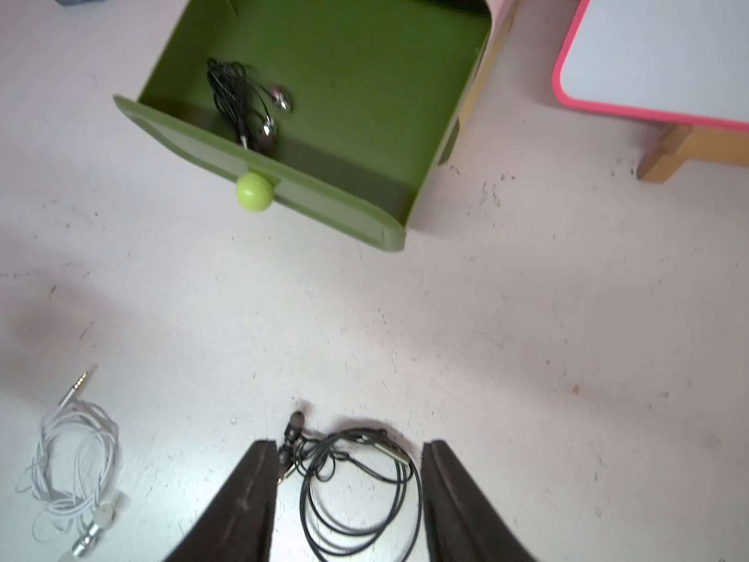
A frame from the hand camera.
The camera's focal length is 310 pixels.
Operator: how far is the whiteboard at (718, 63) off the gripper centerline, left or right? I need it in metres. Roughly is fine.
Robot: right: 0.25 m
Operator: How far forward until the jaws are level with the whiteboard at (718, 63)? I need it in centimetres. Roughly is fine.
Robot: 20 cm
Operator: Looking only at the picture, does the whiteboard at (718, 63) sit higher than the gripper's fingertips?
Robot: yes
